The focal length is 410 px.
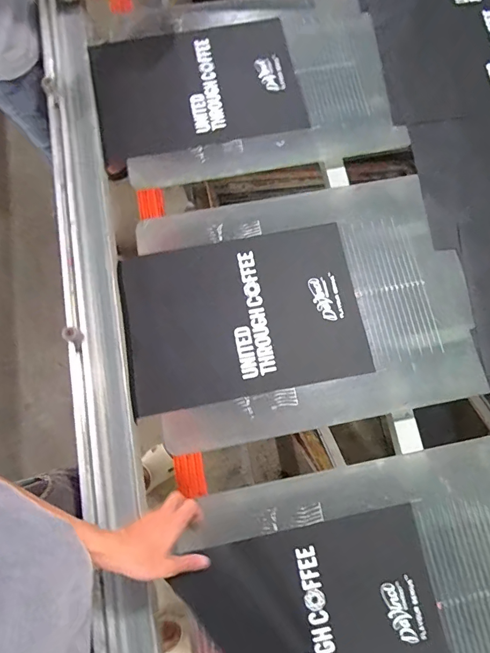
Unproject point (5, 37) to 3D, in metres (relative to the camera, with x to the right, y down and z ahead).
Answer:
(-0.539, -0.654, 0.980)

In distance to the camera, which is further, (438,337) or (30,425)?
(30,425)

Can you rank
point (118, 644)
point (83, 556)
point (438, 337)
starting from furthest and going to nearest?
point (438, 337)
point (118, 644)
point (83, 556)

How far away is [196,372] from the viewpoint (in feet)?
2.364

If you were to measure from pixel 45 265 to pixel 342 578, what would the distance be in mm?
1601

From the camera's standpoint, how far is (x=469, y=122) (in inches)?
33.74

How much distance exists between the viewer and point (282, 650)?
57.8 centimetres

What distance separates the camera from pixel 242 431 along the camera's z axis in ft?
2.247

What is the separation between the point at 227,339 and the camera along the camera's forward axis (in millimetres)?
730

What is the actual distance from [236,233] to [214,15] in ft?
1.800

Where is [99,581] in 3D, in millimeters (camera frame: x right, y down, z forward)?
(-214, 379, 597)

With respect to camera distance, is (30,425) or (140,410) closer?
(140,410)

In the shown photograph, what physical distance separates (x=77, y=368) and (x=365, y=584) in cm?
58.6

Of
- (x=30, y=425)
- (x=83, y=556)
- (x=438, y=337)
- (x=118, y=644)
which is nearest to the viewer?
(x=83, y=556)

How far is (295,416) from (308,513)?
15.6 centimetres

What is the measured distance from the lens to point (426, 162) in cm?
82.5

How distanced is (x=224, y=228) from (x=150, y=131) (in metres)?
0.499

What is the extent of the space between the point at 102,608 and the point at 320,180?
865 mm

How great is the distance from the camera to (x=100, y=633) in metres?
0.591

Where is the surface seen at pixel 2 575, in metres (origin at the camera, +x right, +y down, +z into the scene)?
(-0.167, 0.174, 0.285)

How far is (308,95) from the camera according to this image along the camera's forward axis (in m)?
0.895

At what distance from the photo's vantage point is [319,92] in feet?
2.943

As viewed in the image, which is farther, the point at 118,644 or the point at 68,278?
the point at 68,278
